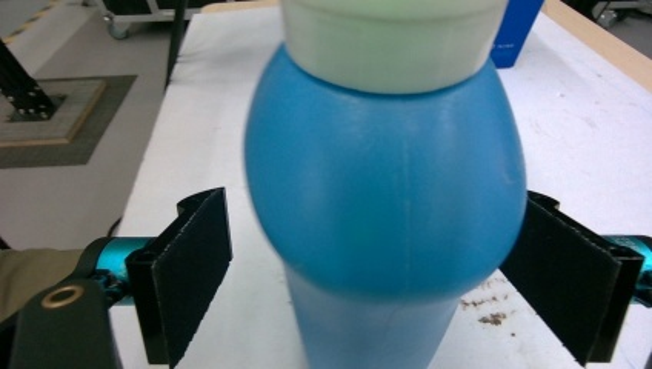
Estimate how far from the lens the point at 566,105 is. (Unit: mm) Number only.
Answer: 331
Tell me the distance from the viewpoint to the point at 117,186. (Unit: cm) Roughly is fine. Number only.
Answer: 104
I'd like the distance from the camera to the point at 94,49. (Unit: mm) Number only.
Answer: 1629
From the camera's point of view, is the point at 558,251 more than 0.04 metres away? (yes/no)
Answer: Yes
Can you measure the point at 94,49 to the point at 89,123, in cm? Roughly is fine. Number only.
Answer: 63
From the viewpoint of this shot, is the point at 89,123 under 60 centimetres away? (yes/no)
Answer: No
